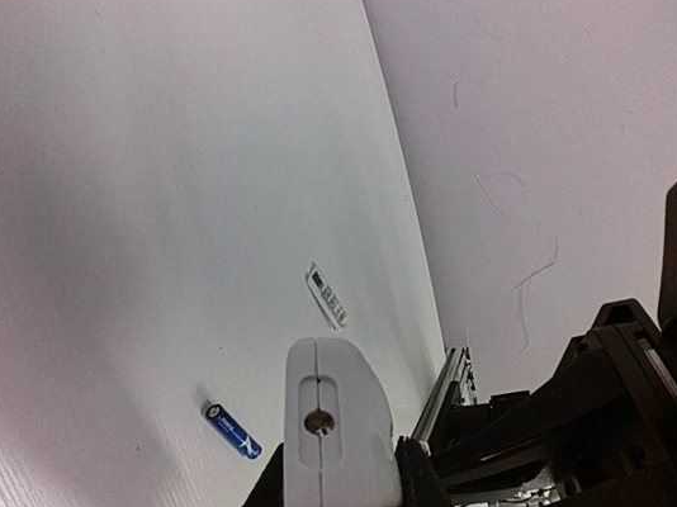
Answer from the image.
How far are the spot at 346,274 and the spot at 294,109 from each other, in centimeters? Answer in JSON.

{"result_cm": 15.9}

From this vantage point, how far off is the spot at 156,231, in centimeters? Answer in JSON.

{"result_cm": 20.4}

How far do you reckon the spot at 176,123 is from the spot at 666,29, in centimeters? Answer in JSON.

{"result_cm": 77.6}

